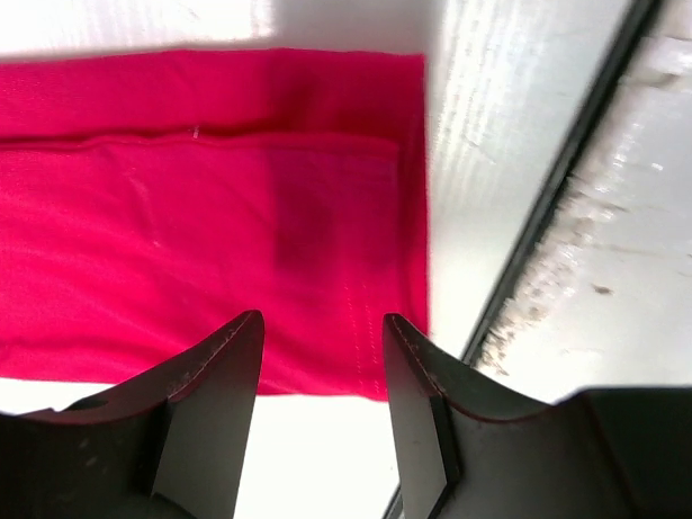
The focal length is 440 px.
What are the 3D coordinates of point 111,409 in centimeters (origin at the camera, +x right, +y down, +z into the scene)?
(-3.7, 2.4, 6.8)

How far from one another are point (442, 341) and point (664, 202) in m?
0.103

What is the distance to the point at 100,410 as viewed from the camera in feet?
0.220

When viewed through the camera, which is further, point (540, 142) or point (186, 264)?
point (186, 264)

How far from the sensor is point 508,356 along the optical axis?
8.29 inches

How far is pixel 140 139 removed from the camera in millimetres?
143

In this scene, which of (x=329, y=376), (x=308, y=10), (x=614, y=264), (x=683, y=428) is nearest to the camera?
(x=683, y=428)

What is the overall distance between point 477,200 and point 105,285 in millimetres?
157

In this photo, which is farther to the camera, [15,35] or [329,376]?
[329,376]

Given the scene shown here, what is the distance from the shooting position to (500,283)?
0.182 metres

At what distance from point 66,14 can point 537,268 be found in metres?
0.178

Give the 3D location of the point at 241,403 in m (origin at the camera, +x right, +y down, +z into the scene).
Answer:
(-0.028, 0.039, 0.118)

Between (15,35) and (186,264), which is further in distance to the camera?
(186,264)

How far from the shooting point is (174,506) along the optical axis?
2.80 inches

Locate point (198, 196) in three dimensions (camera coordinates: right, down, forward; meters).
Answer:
(-0.053, -0.022, 0.157)

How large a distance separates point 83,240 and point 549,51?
0.175 metres

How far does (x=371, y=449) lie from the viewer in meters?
0.284

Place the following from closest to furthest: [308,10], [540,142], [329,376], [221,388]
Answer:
1. [221,388]
2. [308,10]
3. [540,142]
4. [329,376]

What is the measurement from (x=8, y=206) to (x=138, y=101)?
7.3 centimetres

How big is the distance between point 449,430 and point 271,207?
0.112m

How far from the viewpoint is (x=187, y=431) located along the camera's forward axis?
76 mm

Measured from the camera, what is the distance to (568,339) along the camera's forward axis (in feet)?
0.651

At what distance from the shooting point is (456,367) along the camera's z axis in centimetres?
9.3
